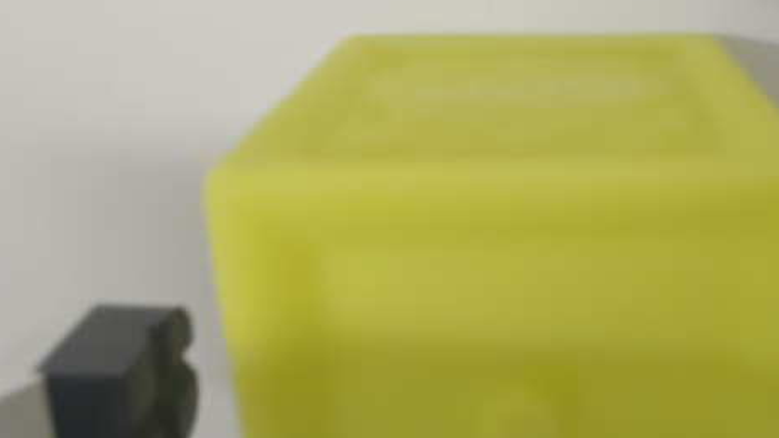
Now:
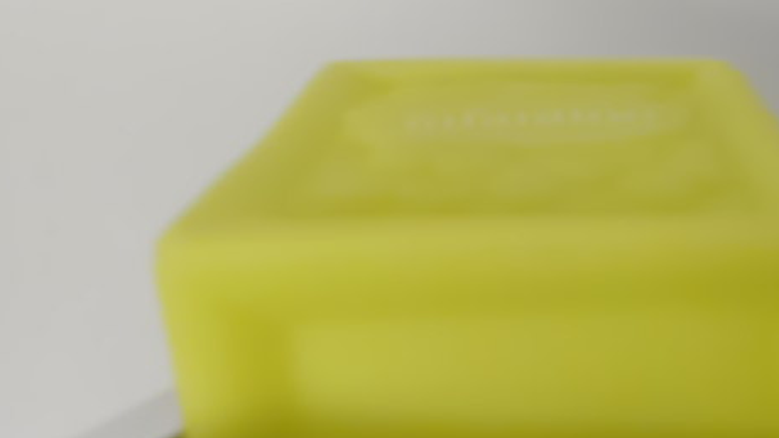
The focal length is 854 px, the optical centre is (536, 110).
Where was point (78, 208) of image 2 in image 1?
out of view
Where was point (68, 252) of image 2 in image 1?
out of view
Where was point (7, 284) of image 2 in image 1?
out of view
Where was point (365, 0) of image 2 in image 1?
[57, 231]
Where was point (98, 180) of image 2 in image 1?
out of view
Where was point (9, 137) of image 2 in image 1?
out of view
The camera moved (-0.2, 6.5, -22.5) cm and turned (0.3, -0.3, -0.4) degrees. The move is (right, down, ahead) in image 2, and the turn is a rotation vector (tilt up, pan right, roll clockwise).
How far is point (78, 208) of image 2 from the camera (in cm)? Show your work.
Same point in image 1: out of view, so can't triangulate
Estimated depth: about 38.7 cm
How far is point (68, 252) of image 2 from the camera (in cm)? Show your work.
Same point in image 1: out of view, so can't triangulate
Estimated depth: about 39.3 cm
